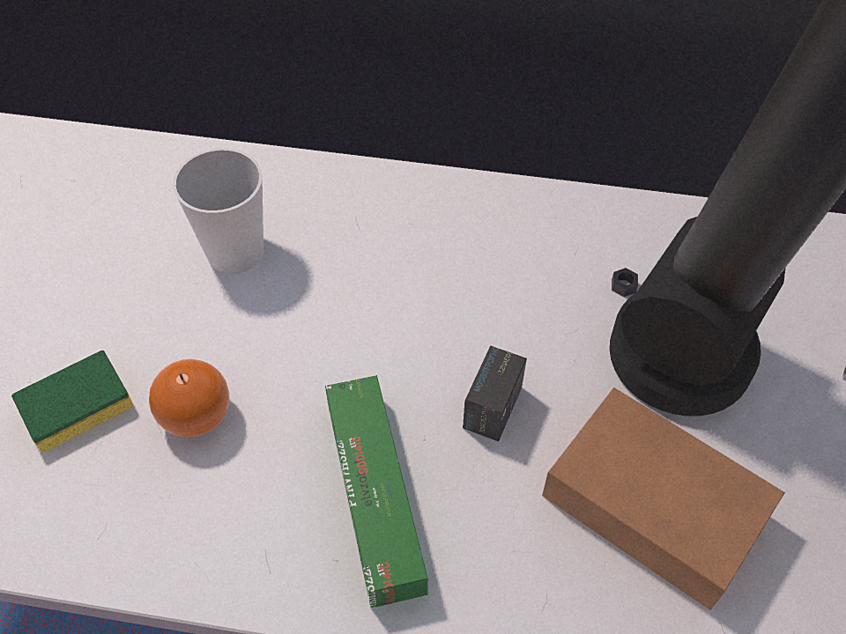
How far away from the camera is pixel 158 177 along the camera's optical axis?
43.59 inches

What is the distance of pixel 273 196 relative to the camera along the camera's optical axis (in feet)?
3.577

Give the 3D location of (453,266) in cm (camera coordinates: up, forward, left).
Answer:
(5.5, 103.2, -3.3)

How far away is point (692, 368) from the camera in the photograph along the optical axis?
869 mm

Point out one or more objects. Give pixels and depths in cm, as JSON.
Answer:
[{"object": "box", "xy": [376, 493], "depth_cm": 83.3}]

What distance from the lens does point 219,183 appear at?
3.299ft

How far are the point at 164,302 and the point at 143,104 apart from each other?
1.841 ft

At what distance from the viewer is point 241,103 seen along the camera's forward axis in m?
1.411

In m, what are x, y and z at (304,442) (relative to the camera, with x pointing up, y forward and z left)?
(-0.120, 0.907, 0.113)

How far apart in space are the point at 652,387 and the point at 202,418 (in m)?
0.423

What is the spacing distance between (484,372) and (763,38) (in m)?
0.611

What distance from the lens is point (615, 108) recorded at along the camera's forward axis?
130.5 cm

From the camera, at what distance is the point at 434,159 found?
1441 mm

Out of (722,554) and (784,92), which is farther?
(722,554)

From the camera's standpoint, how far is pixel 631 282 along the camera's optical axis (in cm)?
101.5

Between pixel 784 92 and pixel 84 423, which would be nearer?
pixel 784 92

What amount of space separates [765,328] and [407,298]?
373mm
